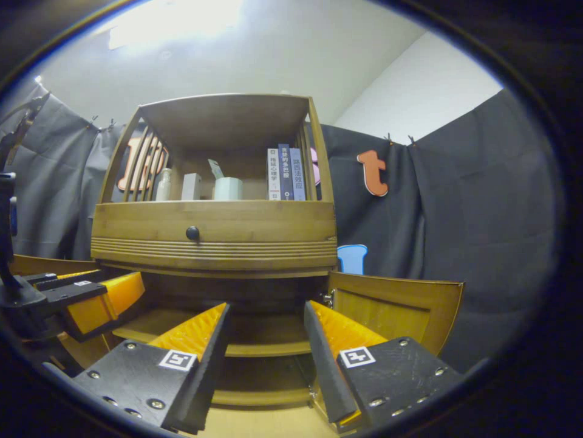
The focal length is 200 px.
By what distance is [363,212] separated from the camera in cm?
68.6

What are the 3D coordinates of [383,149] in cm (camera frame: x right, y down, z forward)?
(48.1, -39.6, 86.8)

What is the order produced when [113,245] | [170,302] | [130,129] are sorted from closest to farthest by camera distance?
[113,245] → [130,129] → [170,302]

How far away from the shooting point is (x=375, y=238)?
65.6 cm

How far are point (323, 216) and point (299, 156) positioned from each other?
12.36 inches

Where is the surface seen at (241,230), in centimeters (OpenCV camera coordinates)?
(-7.3, 1.9, 28.0)

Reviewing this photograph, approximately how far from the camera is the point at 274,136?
1.984 feet

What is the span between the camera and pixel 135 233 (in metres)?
0.243

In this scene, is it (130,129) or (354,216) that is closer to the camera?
(130,129)

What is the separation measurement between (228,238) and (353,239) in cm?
49.7

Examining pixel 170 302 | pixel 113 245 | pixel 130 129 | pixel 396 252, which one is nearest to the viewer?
pixel 113 245

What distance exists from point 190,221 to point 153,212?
0.236 ft

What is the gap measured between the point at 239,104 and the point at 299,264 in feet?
1.647

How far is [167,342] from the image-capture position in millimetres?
69

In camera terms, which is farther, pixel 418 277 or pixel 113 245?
pixel 418 277

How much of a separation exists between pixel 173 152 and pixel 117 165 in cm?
33.0

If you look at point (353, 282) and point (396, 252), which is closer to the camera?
point (353, 282)

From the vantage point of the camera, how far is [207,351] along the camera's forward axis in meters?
0.069

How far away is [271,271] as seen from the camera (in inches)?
10.93

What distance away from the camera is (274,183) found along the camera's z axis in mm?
501

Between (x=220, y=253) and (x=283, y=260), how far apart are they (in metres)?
0.093

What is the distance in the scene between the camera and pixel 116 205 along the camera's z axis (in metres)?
0.246

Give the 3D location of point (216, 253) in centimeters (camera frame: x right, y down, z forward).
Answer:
(-10.7, 5.7, 26.3)
